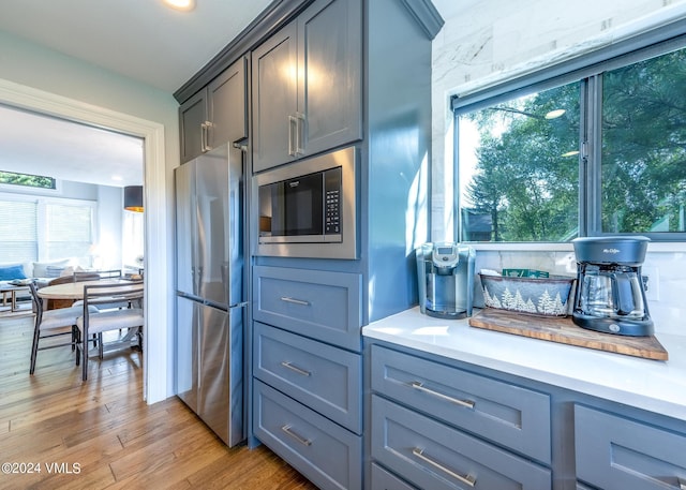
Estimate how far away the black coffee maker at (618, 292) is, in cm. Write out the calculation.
Opposite edges: (616, 235), (616, 335)
Real span ≈ 33.4 cm
Span in pixels = 335 - 235 = 100 px
Focal length ≈ 300 px
Depth = focal length * real span / span in pixels = 300 * 33.4 / 100 = 100.2 cm
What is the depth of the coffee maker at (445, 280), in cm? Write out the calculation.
Opposite edges: (445, 242), (445, 318)
Real span ≈ 34.8 cm
Span in pixels = 318 - 242 = 76 px
Depth = focal length * real span / span in pixels = 300 * 34.8 / 76 = 137.4 cm
